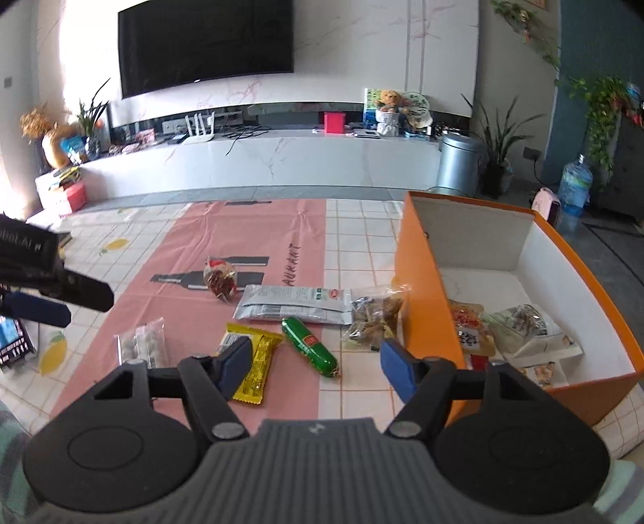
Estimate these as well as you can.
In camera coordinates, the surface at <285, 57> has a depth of 144.3cm.
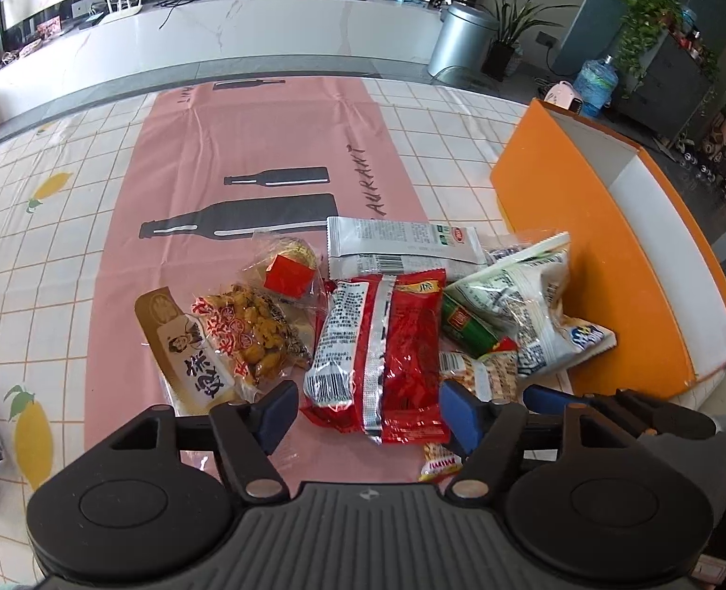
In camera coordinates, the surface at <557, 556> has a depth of 3.7cm.
